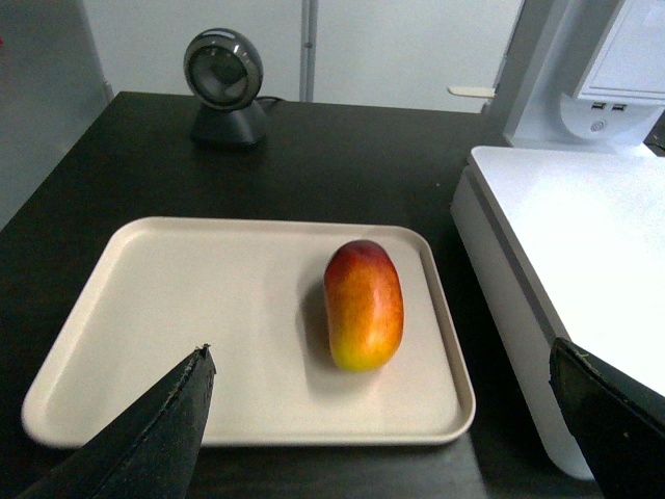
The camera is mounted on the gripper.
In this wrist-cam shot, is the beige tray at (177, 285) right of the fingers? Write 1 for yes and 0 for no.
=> 0
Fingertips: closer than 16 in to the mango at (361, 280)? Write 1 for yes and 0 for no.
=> 1
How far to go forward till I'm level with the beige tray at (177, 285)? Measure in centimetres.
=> Around 23 cm
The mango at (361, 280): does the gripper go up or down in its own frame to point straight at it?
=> Down
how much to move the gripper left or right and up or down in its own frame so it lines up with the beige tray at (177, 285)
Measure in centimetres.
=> 15 cm left and 13 cm down
